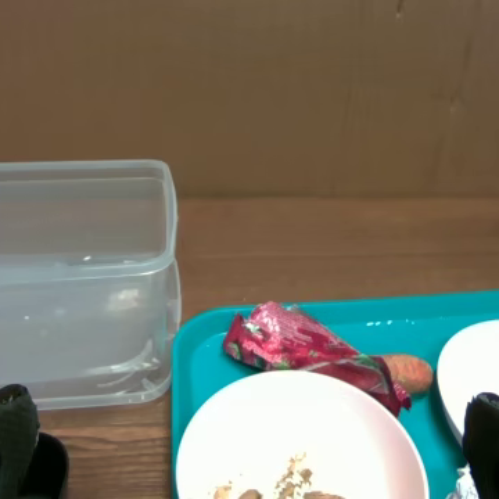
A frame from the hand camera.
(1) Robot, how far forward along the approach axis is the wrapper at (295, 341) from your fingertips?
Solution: 0.189 metres.
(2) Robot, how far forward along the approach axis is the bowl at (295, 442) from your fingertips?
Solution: 0.115 metres.
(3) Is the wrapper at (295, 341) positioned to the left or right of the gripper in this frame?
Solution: Right.
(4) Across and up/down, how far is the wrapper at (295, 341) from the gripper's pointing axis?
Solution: 0.031 metres right and 0.127 metres down.
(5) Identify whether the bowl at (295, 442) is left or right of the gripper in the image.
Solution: Right.
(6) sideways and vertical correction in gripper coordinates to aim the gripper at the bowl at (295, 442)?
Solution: 0.026 metres right and 0.143 metres down.
